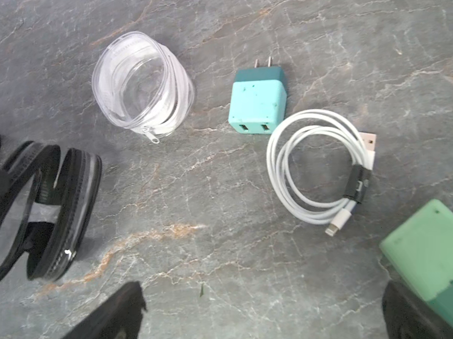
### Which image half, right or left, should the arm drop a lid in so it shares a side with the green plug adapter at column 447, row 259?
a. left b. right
b

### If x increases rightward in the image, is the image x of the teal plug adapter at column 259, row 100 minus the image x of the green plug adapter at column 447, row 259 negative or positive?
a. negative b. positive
a

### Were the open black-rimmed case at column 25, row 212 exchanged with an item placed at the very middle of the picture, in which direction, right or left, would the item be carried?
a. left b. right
a

